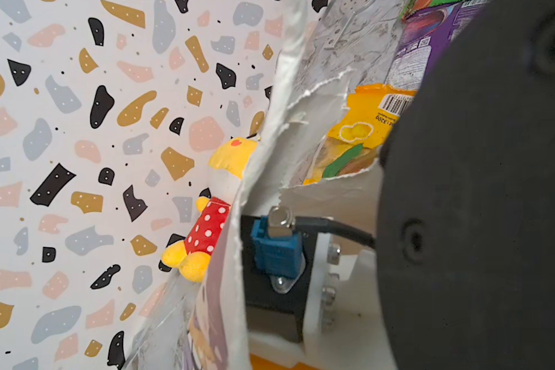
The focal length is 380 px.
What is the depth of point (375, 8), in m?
0.579
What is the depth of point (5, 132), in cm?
42.3
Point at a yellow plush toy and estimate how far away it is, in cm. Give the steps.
Pixel: (188, 255)
Opposite edges: (180, 272), (234, 139)
Span in pixels = √((234 − 180)² + (272 − 139)²) = 144 px
Physical span ≈ 16.6 cm
Distance = focal length × physical span / span in pixels = 380 × 16.6 / 144 = 43.8 cm
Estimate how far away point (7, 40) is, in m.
0.411
